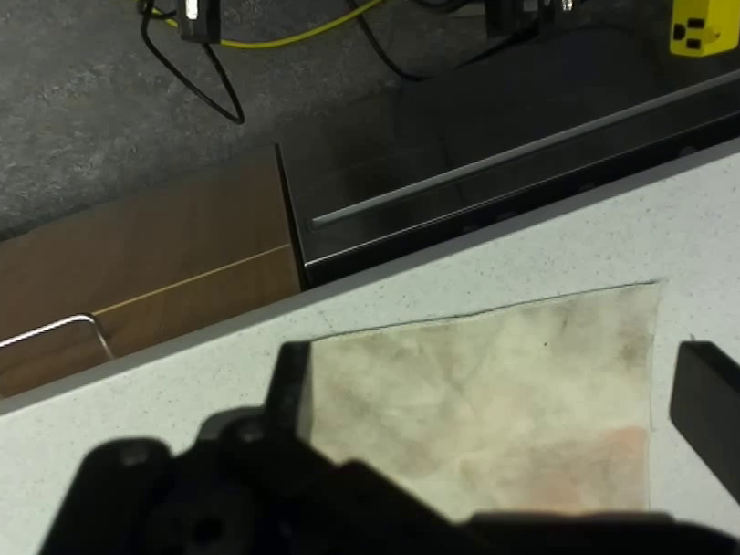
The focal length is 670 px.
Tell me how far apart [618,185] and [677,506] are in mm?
303

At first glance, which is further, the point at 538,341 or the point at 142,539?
the point at 538,341

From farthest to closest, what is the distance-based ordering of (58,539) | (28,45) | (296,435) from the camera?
(28,45), (296,435), (58,539)

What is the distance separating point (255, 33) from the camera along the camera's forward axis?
1229 millimetres

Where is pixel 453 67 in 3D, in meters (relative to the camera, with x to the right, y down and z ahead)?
(0.161, -0.408, 1.301)

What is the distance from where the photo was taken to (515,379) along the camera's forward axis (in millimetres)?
518

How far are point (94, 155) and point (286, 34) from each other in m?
0.432

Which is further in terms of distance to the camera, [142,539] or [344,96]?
[344,96]

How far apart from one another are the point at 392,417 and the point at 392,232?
0.143 metres

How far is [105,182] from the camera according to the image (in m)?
1.290

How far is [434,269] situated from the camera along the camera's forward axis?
1.560 feet

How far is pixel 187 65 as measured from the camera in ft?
4.046

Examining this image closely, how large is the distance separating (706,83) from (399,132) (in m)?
0.371

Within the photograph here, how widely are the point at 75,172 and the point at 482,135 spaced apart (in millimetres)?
887

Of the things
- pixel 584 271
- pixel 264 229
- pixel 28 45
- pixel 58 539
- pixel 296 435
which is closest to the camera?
pixel 58 539

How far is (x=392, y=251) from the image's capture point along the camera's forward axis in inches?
20.32

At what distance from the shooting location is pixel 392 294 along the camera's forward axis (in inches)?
18.80

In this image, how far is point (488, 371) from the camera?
0.513 m

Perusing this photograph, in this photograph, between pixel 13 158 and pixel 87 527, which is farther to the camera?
pixel 13 158

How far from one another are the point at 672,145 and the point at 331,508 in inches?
19.88

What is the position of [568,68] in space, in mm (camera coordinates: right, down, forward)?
(264, -279, 898)

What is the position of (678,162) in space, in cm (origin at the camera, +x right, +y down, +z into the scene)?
(22.4, -8.4, 48.9)

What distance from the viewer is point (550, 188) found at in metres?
0.515
